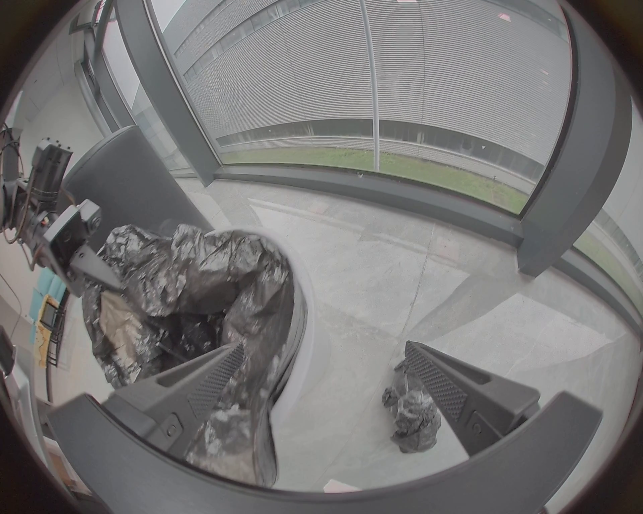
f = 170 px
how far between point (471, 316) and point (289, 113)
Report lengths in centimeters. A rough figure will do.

~76 centimeters

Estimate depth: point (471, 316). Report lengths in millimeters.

It's 281 millimeters away.

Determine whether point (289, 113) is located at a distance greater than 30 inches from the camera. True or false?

False

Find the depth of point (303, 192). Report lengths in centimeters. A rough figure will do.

It's about 62 centimeters away.

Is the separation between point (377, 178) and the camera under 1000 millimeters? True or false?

True

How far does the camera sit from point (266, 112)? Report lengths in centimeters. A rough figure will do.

50 centimeters from the camera.

